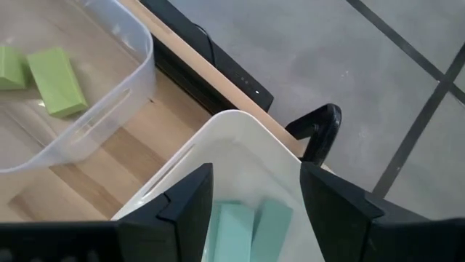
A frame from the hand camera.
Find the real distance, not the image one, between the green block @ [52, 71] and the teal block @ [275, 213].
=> Looks like 10.0in.
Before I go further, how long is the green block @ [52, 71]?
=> That's around 2.6in.
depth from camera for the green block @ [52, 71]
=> Roughly 8.7in.
